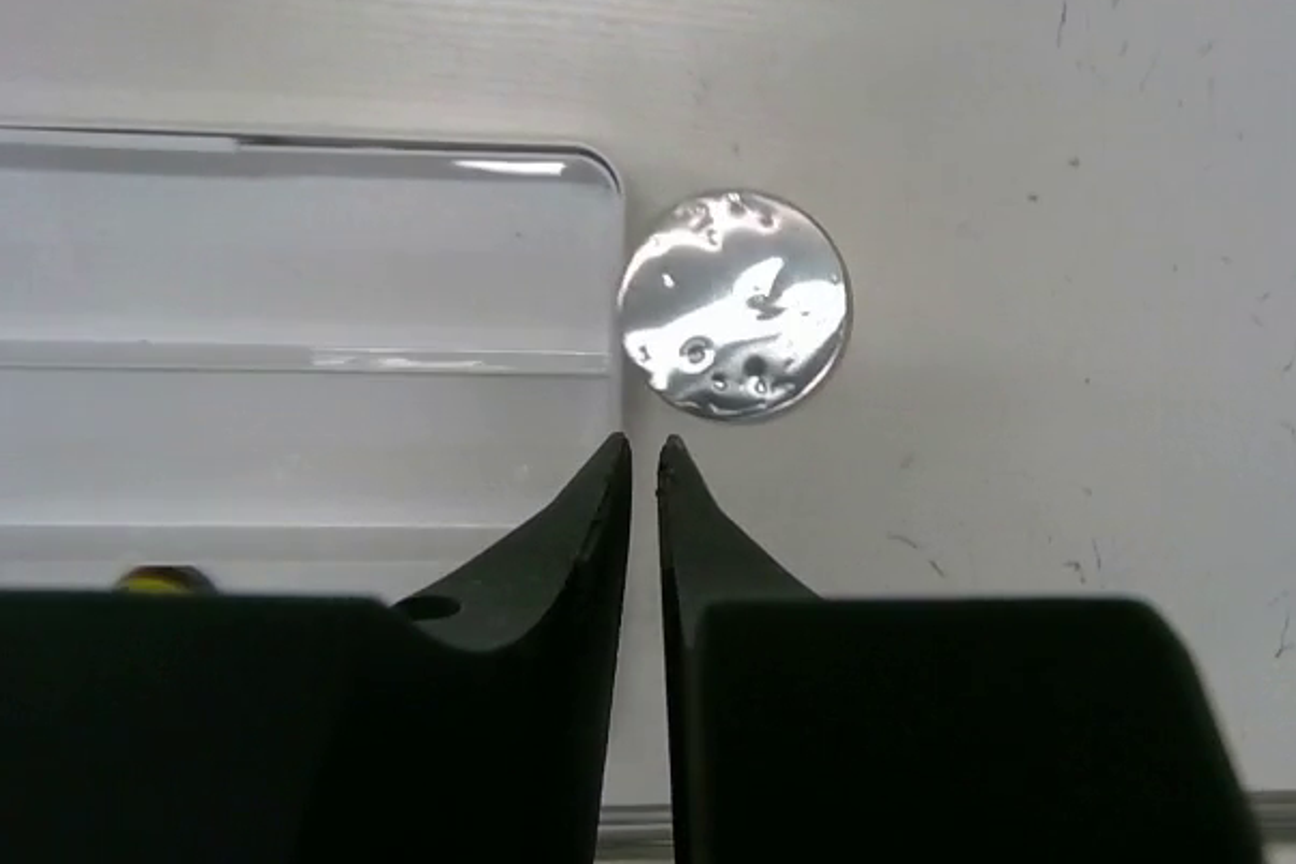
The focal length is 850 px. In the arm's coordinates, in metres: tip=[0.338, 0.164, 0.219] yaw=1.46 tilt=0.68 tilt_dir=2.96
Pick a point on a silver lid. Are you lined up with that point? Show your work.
Silver lid: at (738, 308)
Spot straight below the gripper: (636, 299)
Offset right in the picture ~ 0.043 m
Offset up in the picture ~ -0.004 m
Picture right, in the arm's axes = (cos(yaw), sin(yaw)) = (cos(1.46), sin(1.46)) = (0.111, 0.994)
Picture up, in the arm's axes = (-sin(yaw), cos(yaw)) = (-0.994, 0.111)
Move = offset right * picture right + offset up * picture up = 0.043 * (0.111, 0.994) + (-0.004) * (-0.994, 0.111) = (0.009, 0.042) m
Goal = tip + move = (0.338, 0.164) + (0.009, 0.042) = (0.347, 0.206) m
Distance to move = sqrt(0.009**2 + 0.042**2) = 0.043 m
Lined up (within 0.02 m)? 0.043 >= 0.02, so no
